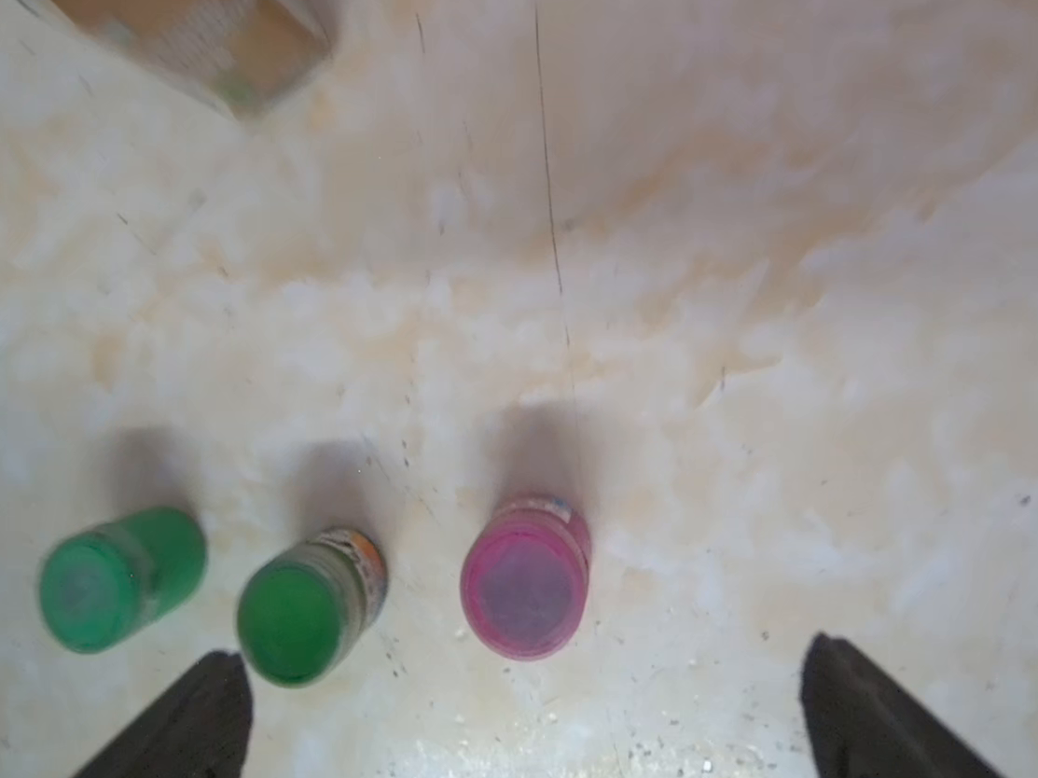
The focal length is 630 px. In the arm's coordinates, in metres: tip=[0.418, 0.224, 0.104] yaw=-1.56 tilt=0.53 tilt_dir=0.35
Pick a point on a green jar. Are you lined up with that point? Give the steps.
Green jar: at (125, 571)
Where the gripper would land: (576, 541)
Error right in the image ≈ -0.131 m
Error up in the image ≈ -0.016 m
Image right, in the arm's axes = (cos(yaw), sin(yaw)) = (cos(-1.56), sin(-1.56)) = (0.011, -1.000)
Image up, in the arm's axes = (-sin(yaw), cos(yaw)) = (1.000, 0.011)
Move = error right × image right + error up × image up = -0.131 × (0.011, -1.000) + (-0.016) × (1.000, 0.011) = (-0.017, 0.131) m
Target = tip + move = (0.418, 0.224) + (-0.017, 0.131) = (0.401, 0.355) m
Distance to move = √((-0.017)² + 0.131²) = 0.132 m
Lined up (within 0.02 m)? 0.132 ≥ 0.02, so no
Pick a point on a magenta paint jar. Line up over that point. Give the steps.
Magenta paint jar: at (522, 587)
Where the gripper would land: (576, 541)
Error right in the image ≈ -0.013 m
Error up in the image ≈ -0.011 m
Image right, in the arm's axes = (cos(yaw), sin(yaw)) = (cos(-1.56), sin(-1.56)) = (0.011, -1.000)
Image up, in the arm's axes = (-sin(yaw), cos(yaw)) = (1.000, 0.011)
Move = error right × image right + error up × image up = -0.013 × (0.011, -1.000) + (-0.011) × (1.000, 0.011) = (-0.011, 0.013) m
Target = tip + move = (0.418, 0.224) + (-0.011, 0.013) = (0.407, 0.237) m
Distance to move = √((-0.011)² + 0.013²) = 0.017 m
Lined up before the move (within 0.02 m)? 0.017 < 0.02, so yes
